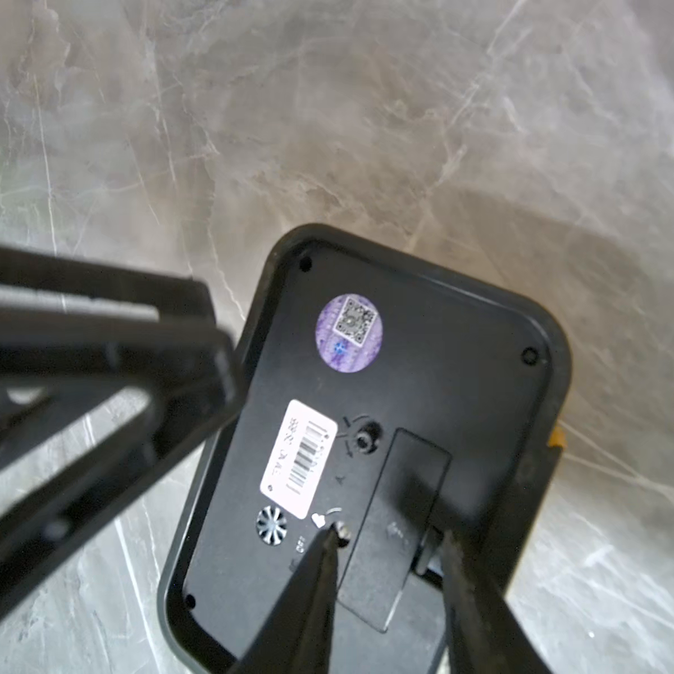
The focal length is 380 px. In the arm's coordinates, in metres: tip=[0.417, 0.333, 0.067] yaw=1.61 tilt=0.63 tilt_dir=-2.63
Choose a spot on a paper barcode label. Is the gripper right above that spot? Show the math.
Paper barcode label: at (304, 438)
Where the gripper would land: (407, 526)
Gap right in the picture ~ -0.034 m
Gap up in the picture ~ 0.021 m
Picture right, in the arm's axes = (cos(yaw), sin(yaw)) = (cos(1.61), sin(1.61)) = (-0.039, 0.999)
Picture up, in the arm's axes = (-sin(yaw), cos(yaw)) = (-0.999, -0.039)
Move = gap right * picture right + gap up * picture up = -0.034 * (-0.039, 0.999) + 0.021 * (-0.999, -0.039) = (-0.020, -0.035) m
New position = tip + move = (0.417, 0.333) + (-0.020, -0.035) = (0.397, 0.298) m
Length of the move = sqrt((-0.020)**2 + (-0.035)**2) = 0.040 m
Lined up (within 0.02 m)? 0.040 >= 0.02, so no
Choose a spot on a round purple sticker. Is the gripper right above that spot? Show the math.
Round purple sticker: at (349, 321)
Where the gripper would land: (407, 526)
Gap right in the picture ~ -0.018 m
Gap up in the picture ~ 0.057 m
Picture right, in the arm's axes = (cos(yaw), sin(yaw)) = (cos(1.61), sin(1.61)) = (-0.039, 0.999)
Picture up, in the arm's axes = (-sin(yaw), cos(yaw)) = (-0.999, -0.039)
Move = gap right * picture right + gap up * picture up = -0.018 * (-0.039, 0.999) + 0.057 * (-0.999, -0.039) = (-0.056, -0.020) m
New position = tip + move = (0.417, 0.333) + (-0.056, -0.020) = (0.361, 0.313) m
Length of the move = sqrt((-0.056)**2 + (-0.020)**2) = 0.059 m
Lined up (within 0.02 m)? 0.059 >= 0.02, so no
